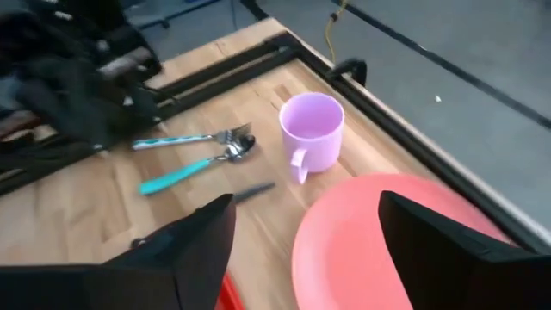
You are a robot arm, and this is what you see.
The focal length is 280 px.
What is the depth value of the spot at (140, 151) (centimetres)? 48 cm
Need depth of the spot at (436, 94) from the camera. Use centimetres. 163 cm
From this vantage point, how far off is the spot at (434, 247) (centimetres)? 7 cm
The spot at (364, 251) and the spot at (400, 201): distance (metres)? 0.28 m
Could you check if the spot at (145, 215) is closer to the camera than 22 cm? no
